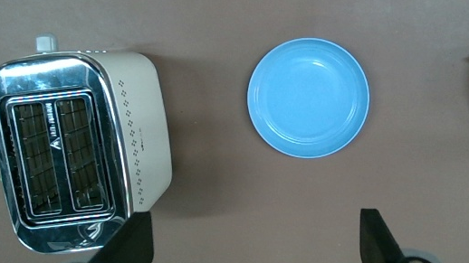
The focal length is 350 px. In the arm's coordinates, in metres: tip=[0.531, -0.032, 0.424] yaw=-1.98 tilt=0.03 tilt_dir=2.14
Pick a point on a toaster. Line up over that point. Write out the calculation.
Toaster: pixel (80, 124)
Going straight down, the gripper lands at: (279, 93)
Gap right in the picture ≈ -0.248 m
Gap up in the picture ≈ -0.014 m
Picture right, in the arm's axes = (cos(yaw), sin(yaw)) = (cos(-1.98), sin(-1.98)) = (-0.398, -0.917)
Picture up, in the arm's axes = (-sin(yaw), cos(yaw)) = (0.917, -0.398)
Move = gap right * picture right + gap up * picture up = -0.248 * (-0.398, -0.917) + (-0.014) * (0.917, -0.398) = (0.086, 0.233) m
Target = tip + move = (0.531, -0.032) + (0.086, 0.233) = (0.617, 0.201) m
Distance to move = sqrt(0.086^2 + 0.233^2) = 0.248 m
Lined up before moving (within 0.02 m)? 0.248 >= 0.02, so no
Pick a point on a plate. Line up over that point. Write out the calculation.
Plate: pixel (309, 97)
Going straight down, the gripper lands at: (279, 93)
Gap right in the picture ≈ 0.051 m
Gap up in the picture ≈ -0.006 m
Picture right, in the arm's axes = (cos(yaw), sin(yaw)) = (cos(-1.98), sin(-1.98)) = (-0.398, -0.917)
Picture up, in the arm's axes = (-sin(yaw), cos(yaw)) = (0.917, -0.398)
Move = gap right * picture right + gap up * picture up = 0.051 * (-0.398, -0.917) + (-0.006) * (0.917, -0.398) = (-0.026, -0.044) m
Target = tip + move = (0.531, -0.032) + (-0.026, -0.044) = (0.505, -0.076) m
Distance to move = sqrt((-0.026)^2 + (-0.044)^2) = 0.051 m
Lined up before moving (within 0.02 m)? 0.051 >= 0.02, so no
